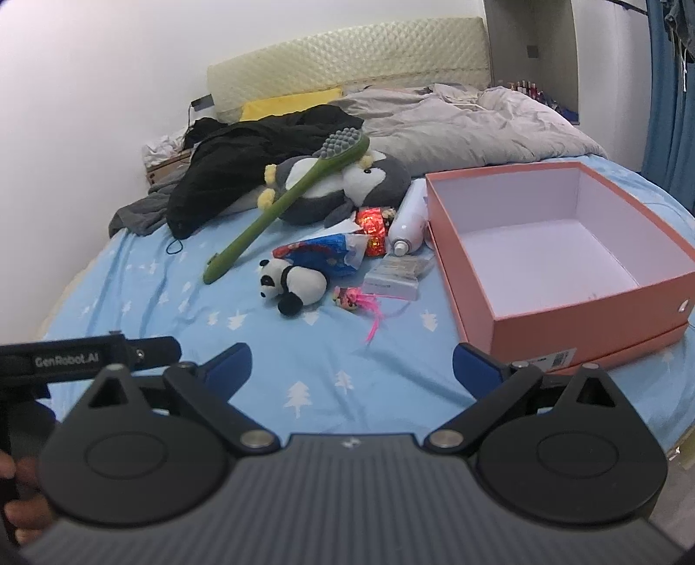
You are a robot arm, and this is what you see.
Prompt: I'm trying to figure out if the spot at pixel <554, 293> or the spot at pixel <394, 134> is closer to the camera. Which? Answer in a sentence.
Response: It's the spot at pixel <554, 293>.

Prompt: Judging from the image, how far is the spot at pixel <140, 57> from the spot at pixel <213, 195>? Tell me briefly.
Response: ~1.849 m

Prompt: What's the distance from my viewpoint to the spot at pixel <333, 265>? Tell me briefly.
Response: Approximately 0.519 m.

Prompt: How far does the spot at pixel <146, 252> lie from the point of view of this shot? Tell me briefly.
Response: Roughly 0.764 m.

Prompt: Let me know the depth of the spot at pixel <381, 117>. Tell me briefly.
Response: About 1.115 m.

Prompt: Between the spot at pixel <213, 195> and the spot at pixel <140, 57>, what's closest to the camera? Answer in a sentence.
Response: It looks like the spot at pixel <213, 195> is nearer.

